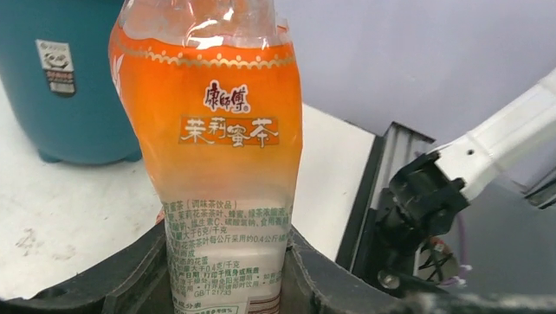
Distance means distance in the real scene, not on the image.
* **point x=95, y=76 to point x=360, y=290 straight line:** 39.8cm
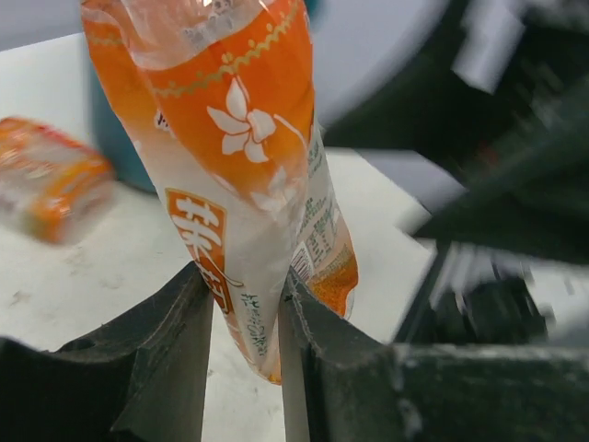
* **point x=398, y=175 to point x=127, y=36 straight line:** 77.3cm
